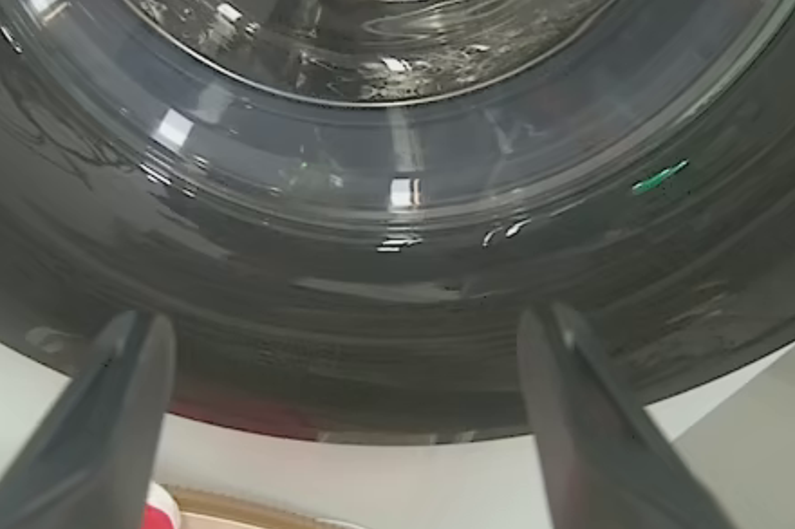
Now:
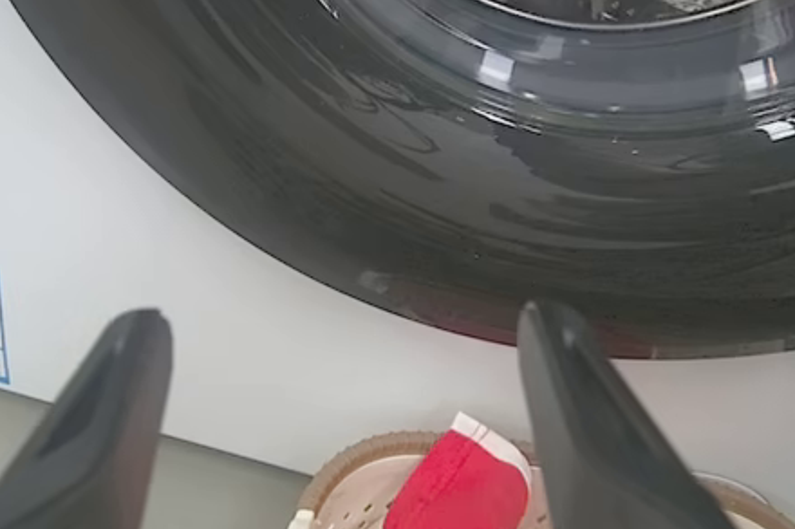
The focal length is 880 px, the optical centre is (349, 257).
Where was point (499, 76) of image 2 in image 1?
[177, 139]
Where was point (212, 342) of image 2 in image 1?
out of view
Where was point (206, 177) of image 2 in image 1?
out of view
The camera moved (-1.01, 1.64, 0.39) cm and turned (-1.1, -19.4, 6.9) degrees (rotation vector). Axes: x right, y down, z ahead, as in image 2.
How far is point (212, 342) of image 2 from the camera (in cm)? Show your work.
Match in image 1: out of view, so can't triangulate
Estimated depth: about 51.1 cm
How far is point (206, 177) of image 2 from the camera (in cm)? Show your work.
Match in image 1: out of view, so can't triangulate
Estimated depth: about 38.2 cm
